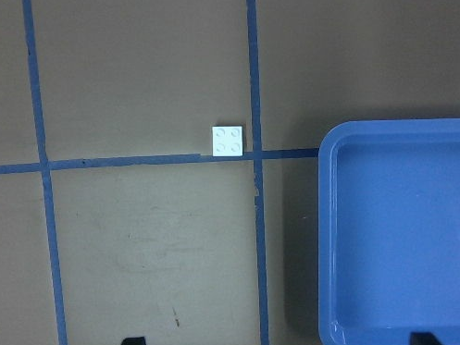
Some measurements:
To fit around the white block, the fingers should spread 3.1 cm.
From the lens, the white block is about 46.5 cm away.
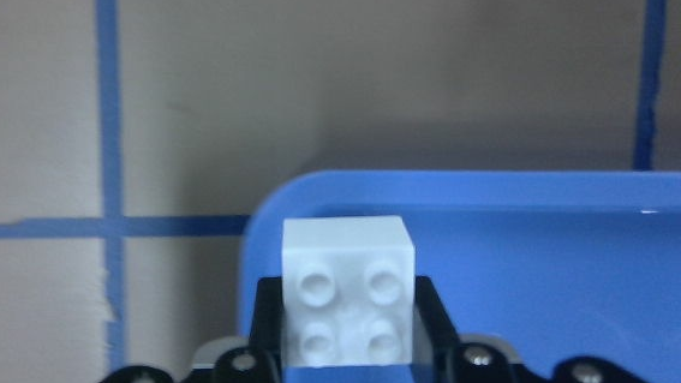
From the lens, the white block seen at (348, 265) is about 13.9 cm away.
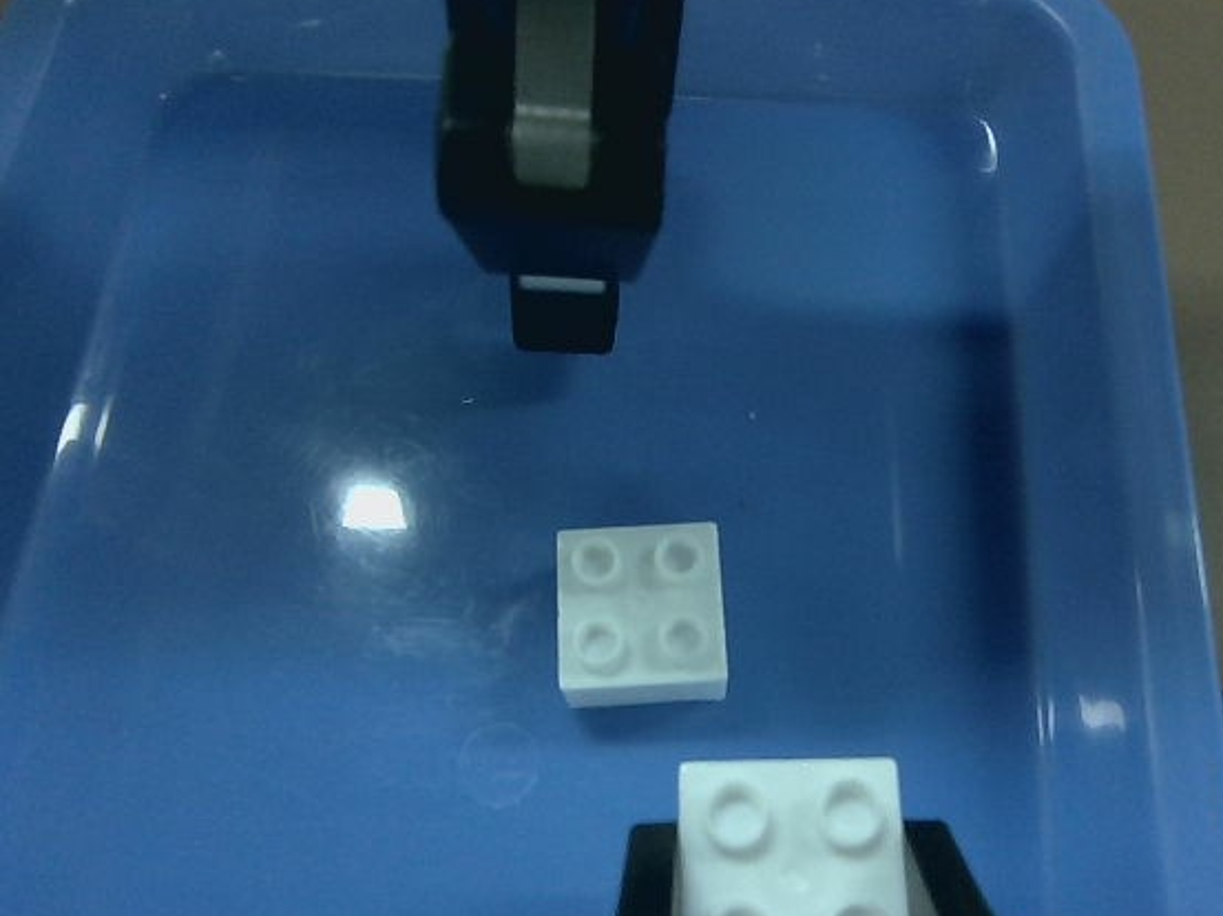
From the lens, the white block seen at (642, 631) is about 19.6 cm away.
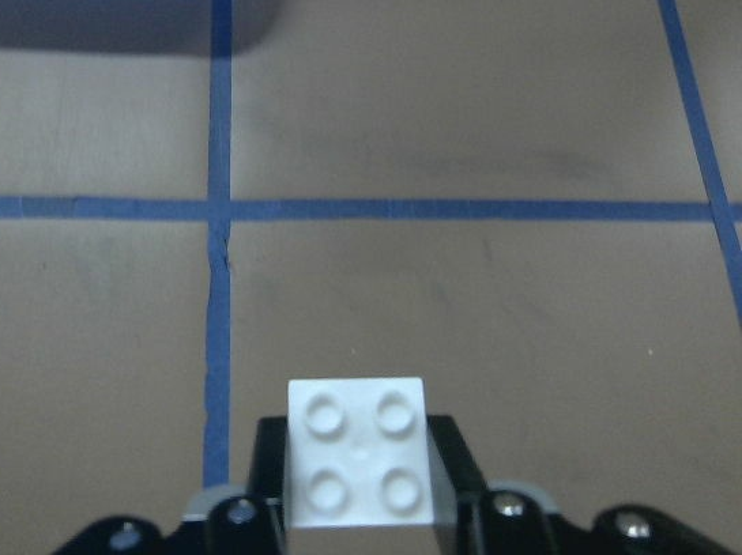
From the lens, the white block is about 14.2 cm away.
